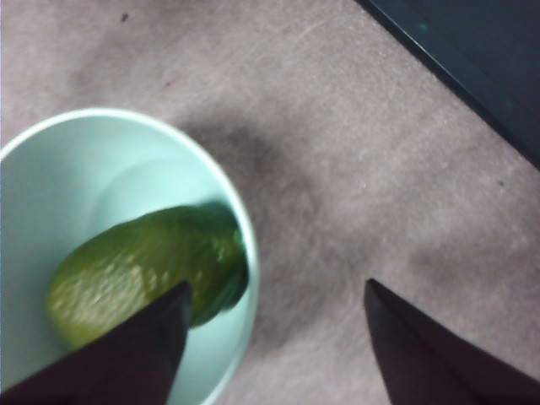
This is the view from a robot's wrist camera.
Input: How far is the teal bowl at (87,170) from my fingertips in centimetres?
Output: 10.3 cm.
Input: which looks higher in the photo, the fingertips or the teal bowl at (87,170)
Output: The teal bowl at (87,170).
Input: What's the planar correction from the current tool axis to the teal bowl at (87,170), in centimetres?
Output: 8.3 cm to the left and 2.4 cm up.
